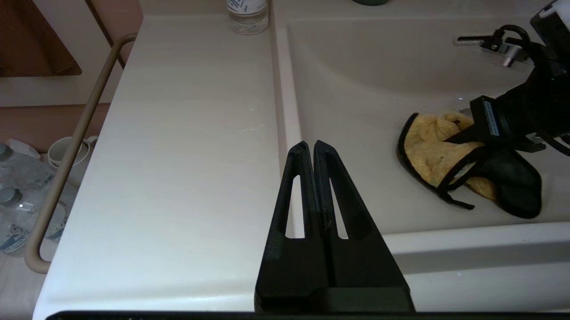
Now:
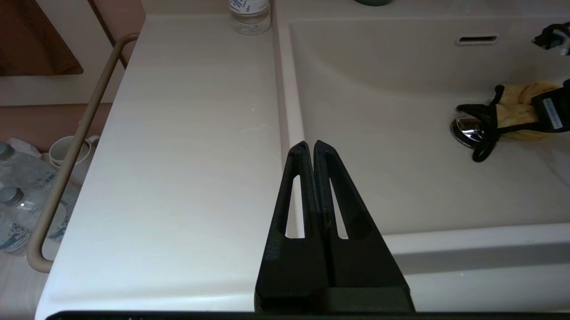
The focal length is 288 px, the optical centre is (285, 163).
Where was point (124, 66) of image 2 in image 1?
[122, 67]
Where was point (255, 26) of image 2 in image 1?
[253, 26]
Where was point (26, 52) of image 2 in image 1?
[24, 53]
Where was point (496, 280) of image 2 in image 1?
[493, 279]
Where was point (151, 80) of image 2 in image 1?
[148, 81]
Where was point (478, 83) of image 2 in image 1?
[476, 83]
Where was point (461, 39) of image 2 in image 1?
[459, 38]
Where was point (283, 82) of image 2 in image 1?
[281, 83]
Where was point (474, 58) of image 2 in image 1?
[472, 58]
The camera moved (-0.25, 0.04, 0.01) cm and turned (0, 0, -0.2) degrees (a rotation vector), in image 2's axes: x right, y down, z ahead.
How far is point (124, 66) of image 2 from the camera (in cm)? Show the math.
Match in image 1: (122, 67)
Lens distortion: small
Without the rotation = (122, 67) rotated by (0, 0, 0.2) degrees = (122, 66)
Parallax in x = 122 − 124 = -2 px, too small to triangulate
Estimated depth ≈ 49.5 cm
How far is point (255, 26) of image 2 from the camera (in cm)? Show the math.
Match in image 1: (253, 26)
Lens distortion: small
Without the rotation = (253, 26) rotated by (0, 0, 0.2) degrees = (253, 26)
Parallax in x = 253 − 255 = -2 px, too small to triangulate
Estimated depth ≈ 46.9 cm
